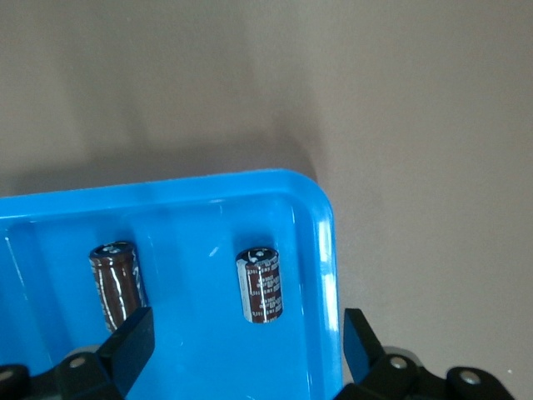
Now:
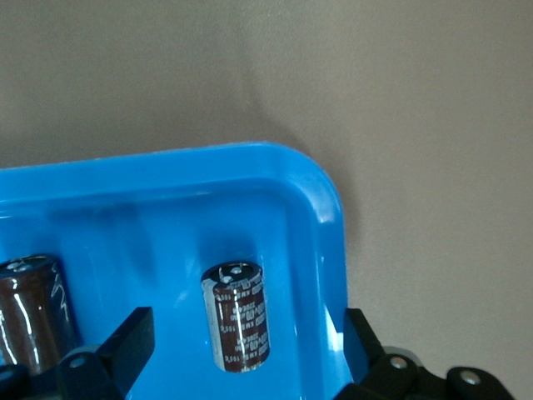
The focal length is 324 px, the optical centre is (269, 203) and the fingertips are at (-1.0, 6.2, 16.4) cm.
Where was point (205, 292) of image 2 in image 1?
[239, 268]
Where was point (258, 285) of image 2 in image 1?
[275, 264]
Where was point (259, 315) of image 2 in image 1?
[276, 284]
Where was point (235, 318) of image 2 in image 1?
[259, 286]
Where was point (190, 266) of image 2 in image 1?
[226, 250]
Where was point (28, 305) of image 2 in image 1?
[119, 275]
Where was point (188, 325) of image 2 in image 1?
[224, 292]
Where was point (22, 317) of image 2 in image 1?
[115, 284]
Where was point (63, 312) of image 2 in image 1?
[138, 281]
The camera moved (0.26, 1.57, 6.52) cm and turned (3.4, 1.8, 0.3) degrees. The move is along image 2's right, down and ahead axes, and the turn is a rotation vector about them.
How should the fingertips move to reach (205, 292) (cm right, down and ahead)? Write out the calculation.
Match in image 1: (239, 268)
Lens distortion: small
Corrected for the turn = (239, 268) rotated by (-3.4, -1.8, -0.3) degrees = (229, 289)
Parallax in x = 229 - 205 = 24 px
Pixels from centre = 229 - 269 = -40 px
Depth = (focal length · move right - pixels from centre · move ahead) / parallax = (324 · 0.26 - (-40) · 6.52) / 24 = (84.24 - (-260.8)) / 24 = 345.04 / 24 = 14.4 cm
Right of the camera = (x - centre x) · depth / focal length = (205 - 269) · 14.4 / 324 = -2.8 cm
Down from the camera = (y - centre y) · depth / focal length = (292 - 203) · 14.4 / 324 = 4.0 cm
Offset = (right, down, depth) - fingertips = (-2.8, 4.0, 14.4) - (-1.0, 6.2, 16.4) = (-1.8, -2.2, -2.0) cm
Is that point where the fingertips would close? no
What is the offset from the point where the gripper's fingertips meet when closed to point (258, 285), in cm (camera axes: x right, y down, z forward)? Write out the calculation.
Match in image 1: (275, 264)
Lens distortion: small
Corrected for the turn = (275, 264) rotated by (-3.4, -1.8, -0.3) degrees = (265, 284)
Parallax in x = 265 - 258 = 7 px, too small to triangulate
Depth ≈ 15.0 cm
Right of the camera = (x - centre x) · depth / focal length = (258 - 269) · 15.0 / 324 = -0.5 cm
Down from the camera = (y - centre y) · depth / focal length = (285 - 203) · 15.0 / 324 = 3.8 cm
Offset = (right, down, depth) - fingertips = (-0.5, 3.8, 15.0) - (-1.0, 6.2, 16.4) = (0.5, -2.4, -1.4) cm
Is that point where the fingertips would close? no
